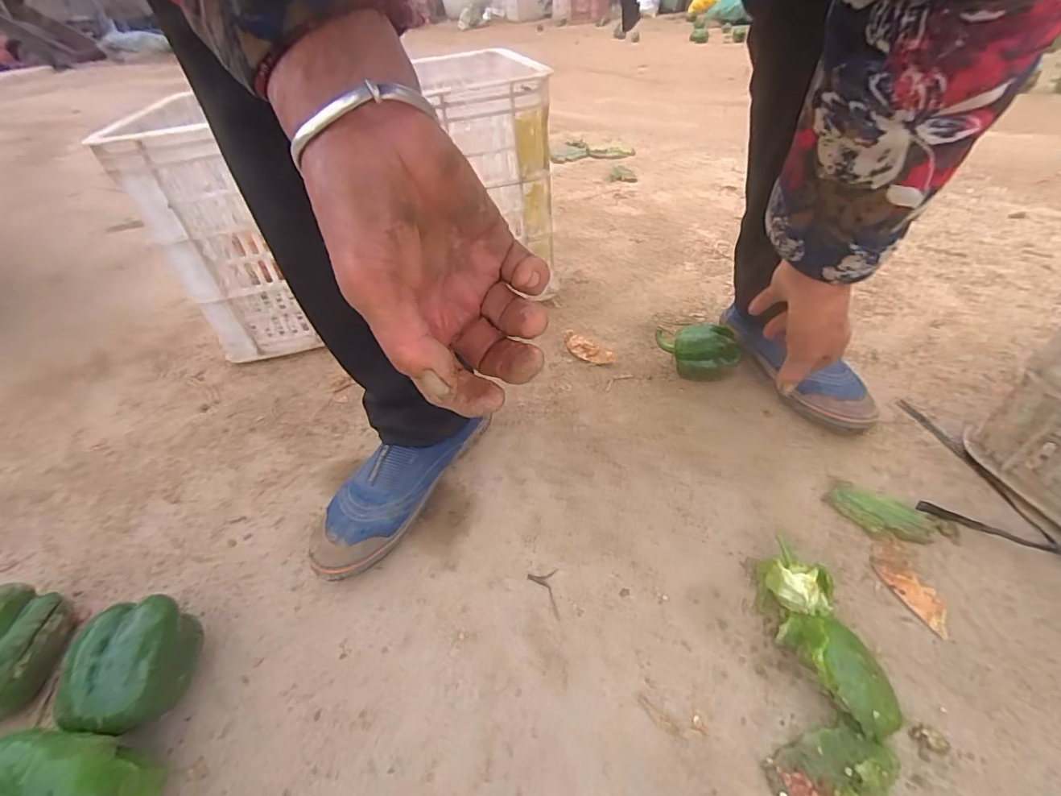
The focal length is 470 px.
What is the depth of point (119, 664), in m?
0.31
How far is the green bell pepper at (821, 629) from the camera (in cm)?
34.8
